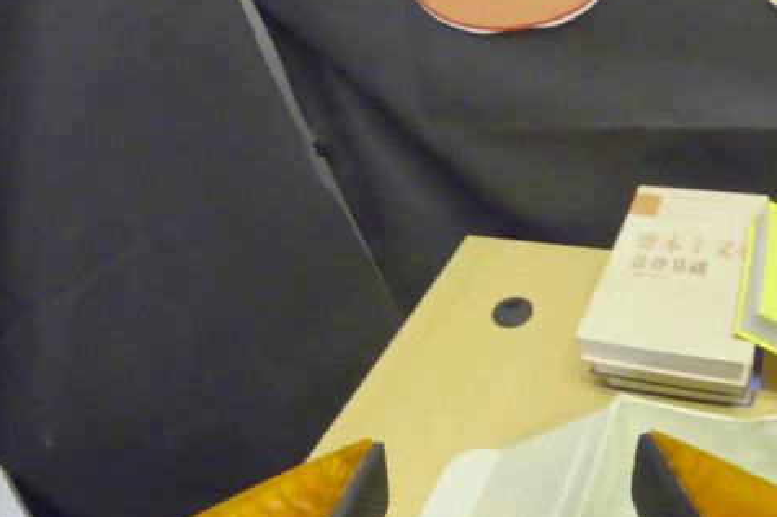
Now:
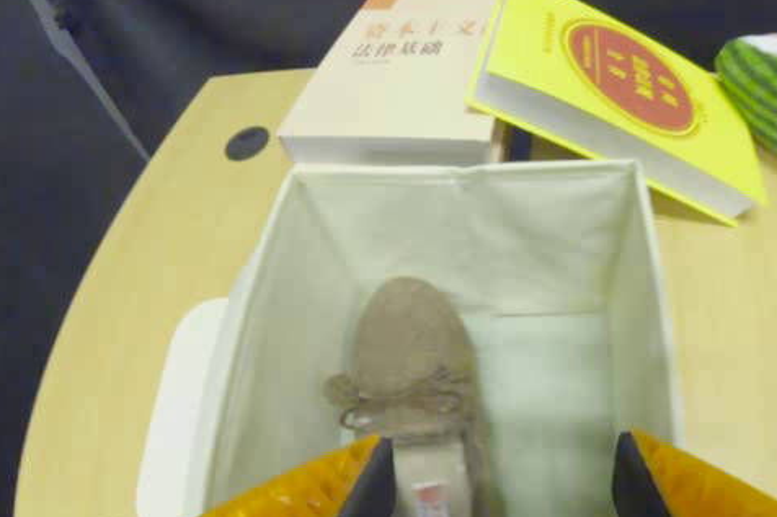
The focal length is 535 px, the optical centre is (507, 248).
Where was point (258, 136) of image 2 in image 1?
[522, 307]
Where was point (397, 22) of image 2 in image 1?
[664, 233]
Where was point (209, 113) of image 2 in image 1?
[471, 273]
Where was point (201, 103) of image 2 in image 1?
[462, 261]
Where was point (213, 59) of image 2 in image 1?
[469, 215]
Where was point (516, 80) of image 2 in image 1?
[776, 320]
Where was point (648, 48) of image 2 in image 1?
out of view
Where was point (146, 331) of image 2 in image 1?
[414, 467]
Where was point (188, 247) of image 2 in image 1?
[460, 399]
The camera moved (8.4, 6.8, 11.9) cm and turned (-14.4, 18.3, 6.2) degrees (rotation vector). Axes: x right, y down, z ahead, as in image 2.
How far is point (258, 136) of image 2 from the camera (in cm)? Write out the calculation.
In image 1: (522, 307)
Lens distortion: too large to triangulate
Depth by eye ≈ 55.2 cm
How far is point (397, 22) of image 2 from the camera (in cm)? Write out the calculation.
In image 1: (664, 233)
Lens distortion: too large to triangulate
Depth by eye ≈ 46.4 cm
